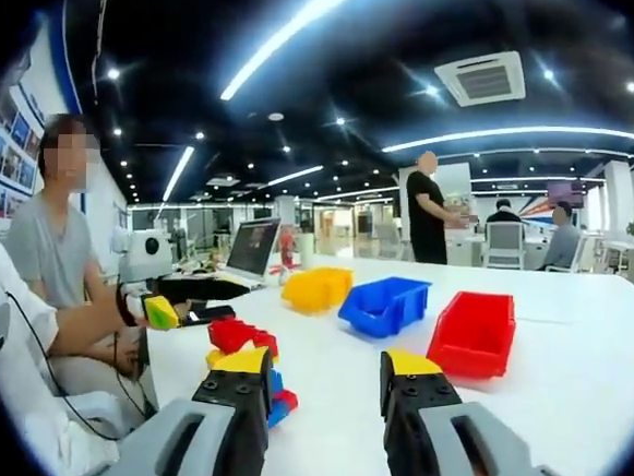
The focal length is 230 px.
From where this photo was taken, how far away is the surface at (x=294, y=239)? (in m) Just the number. Answer: 1.212
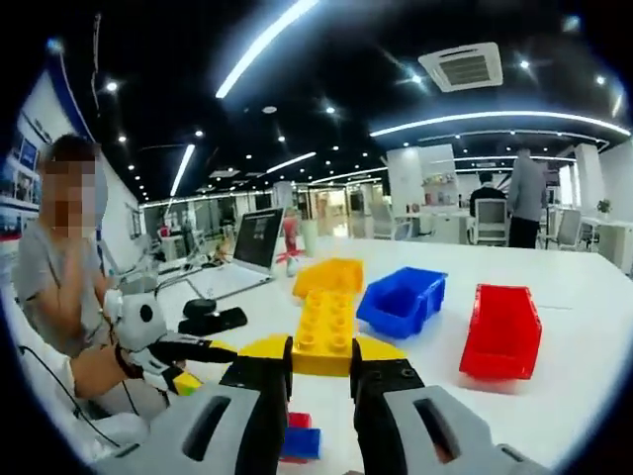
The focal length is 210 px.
From where this photo was taken, how far away is the surface at (x=197, y=277)? (in m) Just the number. Answer: 0.745
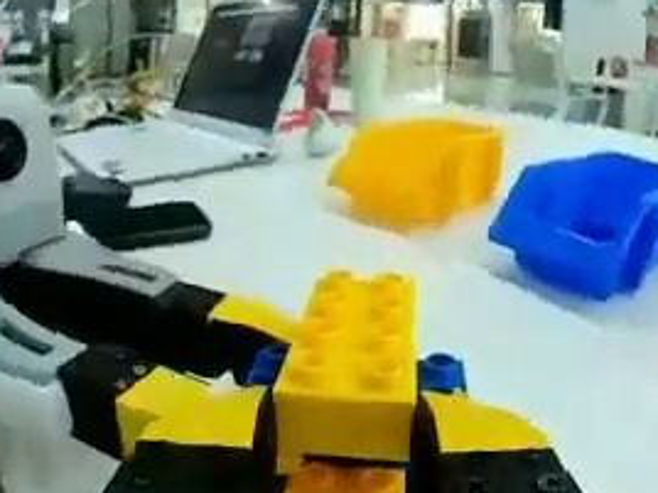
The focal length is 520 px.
From where this photo was taken, how far away is the surface at (x=369, y=1)? (in m) Just the number. Answer: 4.548
